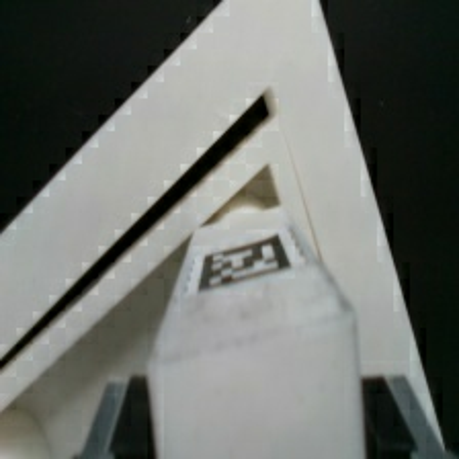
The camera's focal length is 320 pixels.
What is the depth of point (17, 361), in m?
0.113
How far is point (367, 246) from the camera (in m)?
0.109
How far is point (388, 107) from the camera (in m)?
0.133
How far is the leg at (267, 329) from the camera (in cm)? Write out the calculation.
Real size ≈ 3.0 cm
Opposite edges: (160, 329), (355, 329)
Size in pixels = 355 - 160 = 195 px
Distance from the camera = focal length * real size / size in pixels = 320 * 3.0 / 195 = 4.9 cm
